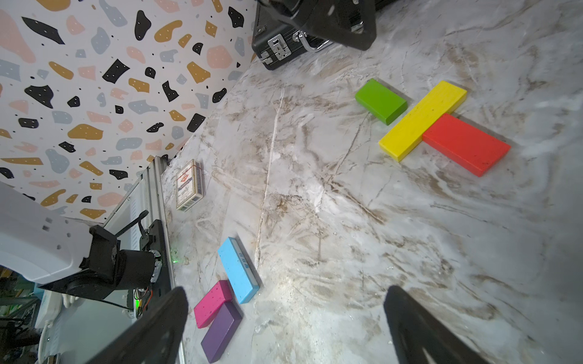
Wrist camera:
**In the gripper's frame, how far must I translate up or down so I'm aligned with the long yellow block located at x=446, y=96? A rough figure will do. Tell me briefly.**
Move the gripper 7 centimetres up.

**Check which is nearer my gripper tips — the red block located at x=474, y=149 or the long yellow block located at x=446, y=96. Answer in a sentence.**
Of the red block located at x=474, y=149 and the long yellow block located at x=446, y=96, the fingers are closer to the red block.

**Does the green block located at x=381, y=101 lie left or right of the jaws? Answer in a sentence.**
To center on the green block located at x=381, y=101, the arm must translate right.

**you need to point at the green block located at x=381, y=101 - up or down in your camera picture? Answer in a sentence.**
To be aimed dead at the green block located at x=381, y=101, I should move in my camera view up.

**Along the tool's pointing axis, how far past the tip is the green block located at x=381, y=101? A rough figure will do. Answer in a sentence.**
Only counting the approach direction, the green block located at x=381, y=101 is forward of the fingertip plane by 20 centimetres.

